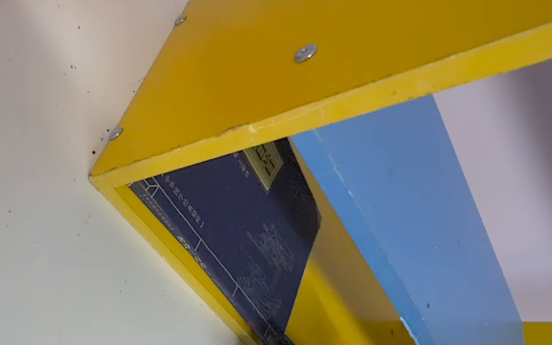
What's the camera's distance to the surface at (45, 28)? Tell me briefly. The z-distance from the camera to the surface at (45, 28) is 25.9 cm.
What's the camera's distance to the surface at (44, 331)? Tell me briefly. The z-distance from the camera to the surface at (44, 331) is 22.0 cm.
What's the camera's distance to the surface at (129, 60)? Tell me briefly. The z-distance from the camera to the surface at (129, 60) is 32.0 cm.
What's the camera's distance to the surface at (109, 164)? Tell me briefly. The z-distance from the camera to the surface at (109, 164) is 26.2 cm.
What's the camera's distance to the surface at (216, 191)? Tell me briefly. The z-distance from the camera to the surface at (216, 191) is 33.8 cm.
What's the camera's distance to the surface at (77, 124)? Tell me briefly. The z-distance from the camera to the surface at (77, 124) is 26.7 cm.
